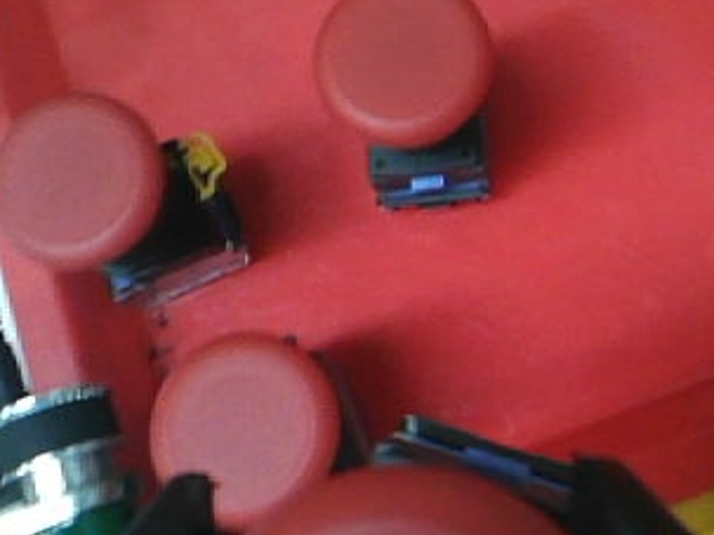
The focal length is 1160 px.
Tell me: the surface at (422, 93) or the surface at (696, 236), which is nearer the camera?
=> surface at (422, 93)
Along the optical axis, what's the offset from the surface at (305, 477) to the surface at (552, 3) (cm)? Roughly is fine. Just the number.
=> 9
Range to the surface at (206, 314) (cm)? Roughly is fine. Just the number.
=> 31
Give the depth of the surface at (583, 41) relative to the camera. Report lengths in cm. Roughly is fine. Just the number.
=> 32
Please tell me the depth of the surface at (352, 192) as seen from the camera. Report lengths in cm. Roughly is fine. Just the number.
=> 32
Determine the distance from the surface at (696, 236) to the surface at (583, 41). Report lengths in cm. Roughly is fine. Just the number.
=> 6
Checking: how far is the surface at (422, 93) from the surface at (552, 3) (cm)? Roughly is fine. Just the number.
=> 10
